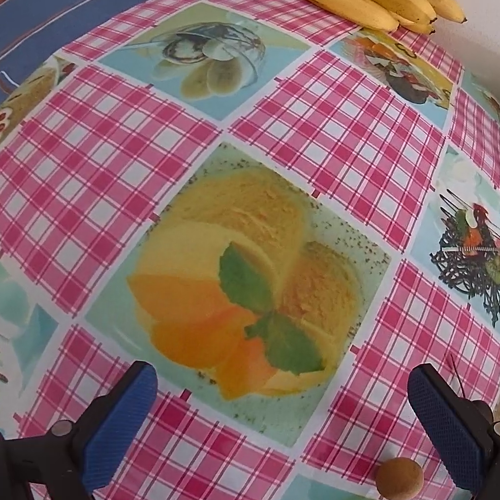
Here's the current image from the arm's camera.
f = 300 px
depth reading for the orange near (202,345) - 5.0 inches.
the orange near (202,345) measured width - 0.8 inches.
